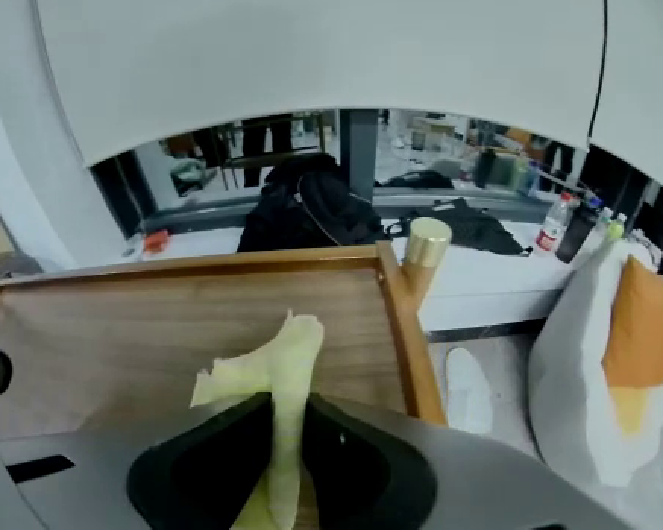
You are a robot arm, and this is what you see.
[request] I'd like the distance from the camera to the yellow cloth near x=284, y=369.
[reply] 10.5 cm.
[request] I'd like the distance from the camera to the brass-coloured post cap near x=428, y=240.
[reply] 12.6 cm.
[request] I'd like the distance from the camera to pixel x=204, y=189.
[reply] 138.7 cm.
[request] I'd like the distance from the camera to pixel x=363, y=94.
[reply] 49.5 cm.
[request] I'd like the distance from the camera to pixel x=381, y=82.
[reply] 47.9 cm.
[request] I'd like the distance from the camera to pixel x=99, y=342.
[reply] 11.8 cm.
